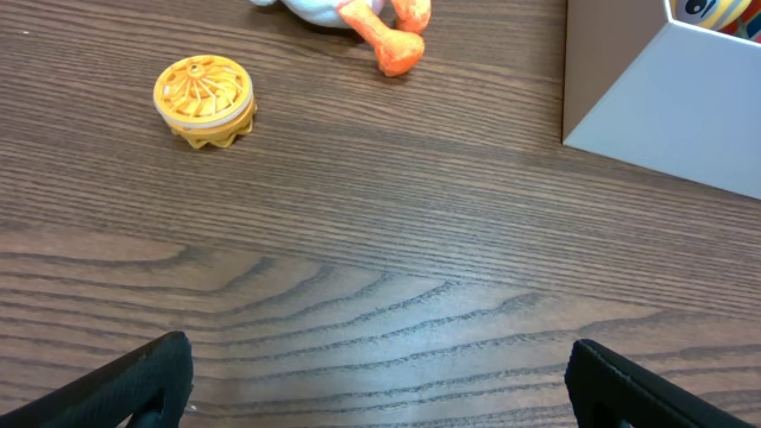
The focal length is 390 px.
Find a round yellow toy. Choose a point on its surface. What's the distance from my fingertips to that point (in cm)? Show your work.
Where the fingertips would meet: pixel (378, 352), depth ≈ 9.5 cm
Round yellow toy: pixel (205, 101), depth ≈ 20.2 cm
Ahead = object depth - fingertip depth = 20.2 - 9.5 = 10.7 cm
Right of the fingertips ≈ -9.2 cm
Down from the fingertips ≈ -9.3 cm
Total distance = √(ahead² + right² + down²) = √(10.7² + (-9.2)² + (-9.3)²) = 16.9 cm
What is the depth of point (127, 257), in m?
0.19
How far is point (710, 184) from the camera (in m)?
0.25
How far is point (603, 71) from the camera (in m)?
0.22
